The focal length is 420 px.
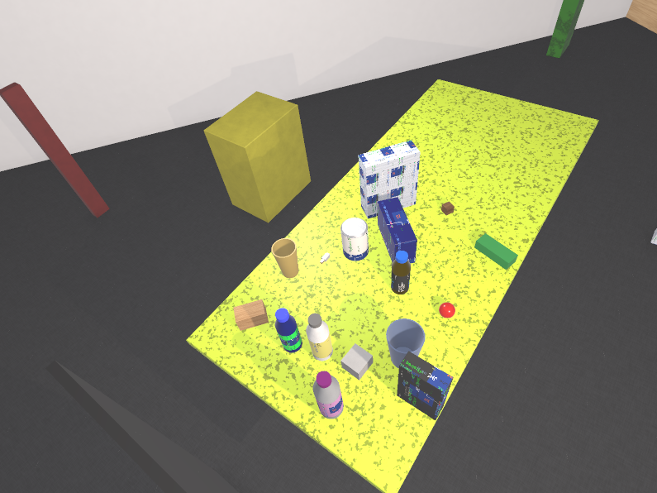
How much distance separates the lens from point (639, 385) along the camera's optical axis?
5.367 ft

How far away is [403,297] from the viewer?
110.6cm

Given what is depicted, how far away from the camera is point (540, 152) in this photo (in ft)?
4.610

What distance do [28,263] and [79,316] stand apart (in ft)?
1.902

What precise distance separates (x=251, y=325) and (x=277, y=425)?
2.559 feet

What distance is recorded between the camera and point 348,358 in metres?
0.972

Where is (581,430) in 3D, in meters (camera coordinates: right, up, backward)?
(0.942, -0.684, -1.555)

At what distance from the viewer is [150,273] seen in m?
2.235

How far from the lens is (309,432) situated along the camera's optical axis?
91.5 centimetres

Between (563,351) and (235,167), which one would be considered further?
(235,167)

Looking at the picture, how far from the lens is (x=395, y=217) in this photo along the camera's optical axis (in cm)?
115.1

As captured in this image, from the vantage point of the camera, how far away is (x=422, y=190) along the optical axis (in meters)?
1.347

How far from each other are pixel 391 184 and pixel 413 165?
82mm

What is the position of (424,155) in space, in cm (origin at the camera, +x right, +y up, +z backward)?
(33.3, 31.4, -145.3)

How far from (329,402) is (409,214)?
65.4cm

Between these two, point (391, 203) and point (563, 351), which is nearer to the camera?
point (391, 203)

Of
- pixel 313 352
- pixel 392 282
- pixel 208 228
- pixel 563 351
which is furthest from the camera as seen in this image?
pixel 208 228
